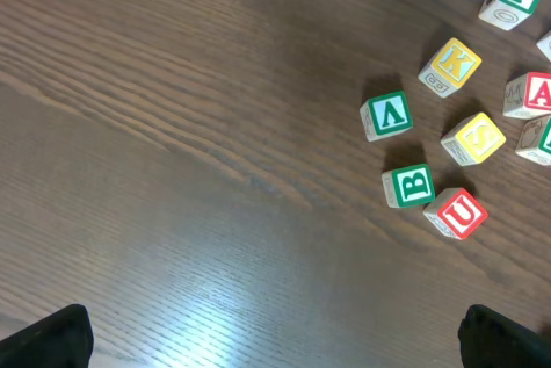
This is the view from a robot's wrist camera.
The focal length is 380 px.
Query: Per the end effector's camera, does it need to go up or down to point at the wooden block at pixel (x=448, y=71)?
Result: up
Query: Is the gripper more to the left than the wooden block at pixel (x=448, y=71) is? Return a boolean.
Result: true
Query: How far is it from the fingertips to the red-bordered cube at pixel (x=456, y=213) in cm?
Result: 24.8 cm
